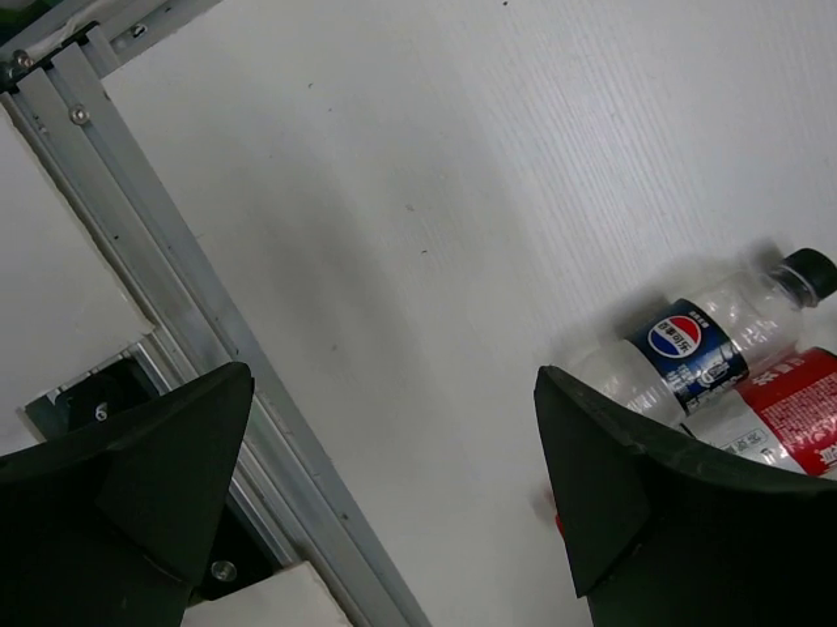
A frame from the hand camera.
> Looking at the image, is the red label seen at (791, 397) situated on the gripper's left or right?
right
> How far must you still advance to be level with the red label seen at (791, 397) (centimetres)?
about 7 cm
